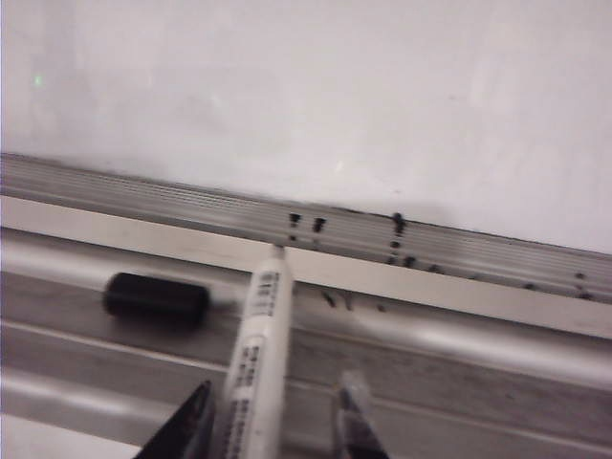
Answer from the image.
Which sits closer to the camera, the loose black cap seen at [157, 296] or the marker seen at [256, 368], in this frame?
marker
Okay, and how long is the loose black cap seen at [157, 296] (m)? Digits only.
0.036
Can you estimate how wide the loose black cap seen at [157, 296] actually is (m)? Digits only.
0.014
